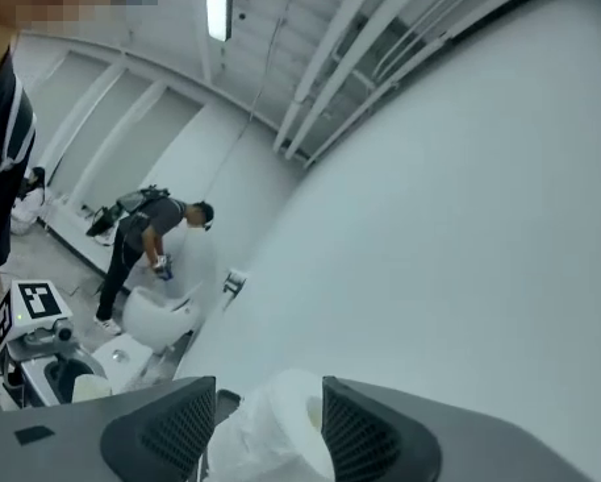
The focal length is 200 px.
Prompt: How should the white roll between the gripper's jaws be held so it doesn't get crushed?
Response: Gently, with a light squeeze

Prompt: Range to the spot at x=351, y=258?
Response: 33.9 cm

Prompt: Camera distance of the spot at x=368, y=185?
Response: 47.2 cm

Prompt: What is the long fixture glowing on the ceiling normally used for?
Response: Lighting the room

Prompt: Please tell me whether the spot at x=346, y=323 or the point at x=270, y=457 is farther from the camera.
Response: the spot at x=346, y=323

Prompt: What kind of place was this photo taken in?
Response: An indoor room with white walls and exposed ceiling pipes

